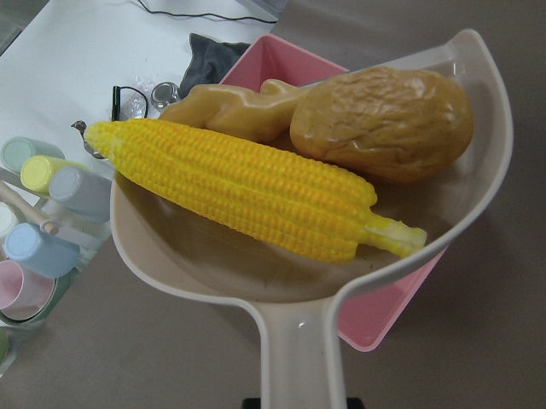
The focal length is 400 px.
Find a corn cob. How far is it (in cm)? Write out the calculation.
Position in the image: (247, 192)
Opposite edges: (240, 232), (267, 146)
Size in pixels = sqrt((267 - 240)**2 + (232 - 146)**2) = 90 px
True size ~ 4.0 cm
Depth = focal length * true size / size in pixels = 400 * 4.0 / 90 = 17.8 cm
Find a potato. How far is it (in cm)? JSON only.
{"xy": [383, 123], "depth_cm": 16.2}
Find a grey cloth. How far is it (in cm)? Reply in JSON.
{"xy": [209, 53], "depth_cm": 75.8}
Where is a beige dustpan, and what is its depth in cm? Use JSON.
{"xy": [304, 357], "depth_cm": 13.4}
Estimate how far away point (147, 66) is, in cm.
81.6
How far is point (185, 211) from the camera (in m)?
0.217
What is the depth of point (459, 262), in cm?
44.8
